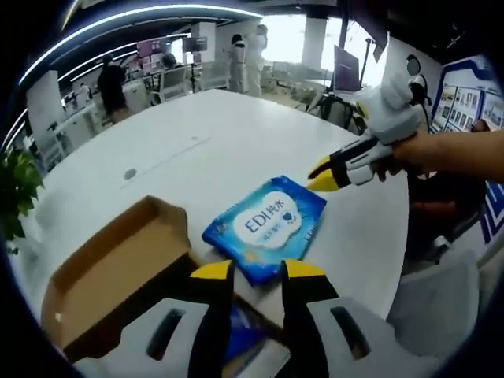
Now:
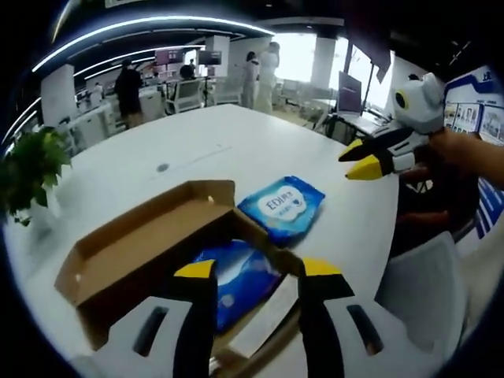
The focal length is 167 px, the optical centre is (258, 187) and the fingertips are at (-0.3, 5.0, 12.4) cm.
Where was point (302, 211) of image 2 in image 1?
[296, 230]
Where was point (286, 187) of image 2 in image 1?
[274, 194]
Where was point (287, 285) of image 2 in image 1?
[271, 351]
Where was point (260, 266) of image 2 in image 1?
[236, 323]
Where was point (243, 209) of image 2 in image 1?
[212, 237]
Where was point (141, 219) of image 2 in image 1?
[105, 246]
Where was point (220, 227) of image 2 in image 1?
[176, 275]
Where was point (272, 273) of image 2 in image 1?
[251, 328]
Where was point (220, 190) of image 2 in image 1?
[173, 217]
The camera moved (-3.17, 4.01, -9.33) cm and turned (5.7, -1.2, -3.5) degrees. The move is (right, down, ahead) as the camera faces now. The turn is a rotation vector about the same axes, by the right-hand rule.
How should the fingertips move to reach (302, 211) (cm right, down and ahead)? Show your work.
In image 1: (296, 230)
Lens distortion: small
With the camera's turn undone = (296, 230) rotated by (-5.7, 1.2, 3.5) degrees = (298, 251)
Parallax in y = 251 - 211 = 40 px
Pixels from centre = 251 - 187 = 64 px
Depth = (focal length · move down - pixels from centre · move ahead) / parallax = (167 · 4.01 - 64 · (-9.33)) / 40 = (669.67 - (-597.12)) / 40 = 1266.79 / 40 = 31.7 cm
Right of the camera ≈ 8.8 cm
Down from the camera ≈ 4.7 cm
Offset = (right, down, depth) - fingertips = (8.8, 4.7, 31.7) - (-0.3, 5.0, 12.4) = (9.1, -0.3, 19.3) cm
Between the fingers? no
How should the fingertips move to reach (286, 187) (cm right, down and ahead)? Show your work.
In image 1: (274, 194)
Lens distortion: small
With the camera's turn undone = (274, 194) rotated by (-5.7, 1.2, 3.5) degrees = (277, 212)
Parallax in y = 212 - 187 = 25 px
Pixels from centre = 212 - 187 = 25 px
Depth = (focal length · move down - pixels from centre · move ahead) / parallax = (167 · 4.01 - 25 · (-9.33)) / 25 = (669.67 - (-233.25)) / 25 = 902.92 / 25 = 36.1 cm
Right of the camera = (x - centre x) · depth / focal length = (286 - 258) · 36.1 / 167 = 6.1 cm
Down from the camera = (y - centre y) · depth / focal length = (187 - 187) · 36.1 / 167 = 0.0 cm
Offset = (right, down, depth) - fingertips = (6.1, 0.0, 36.1) - (-0.3, 5.0, 12.4) = (6.4, -5.0, 23.7) cm
Between the fingers? no
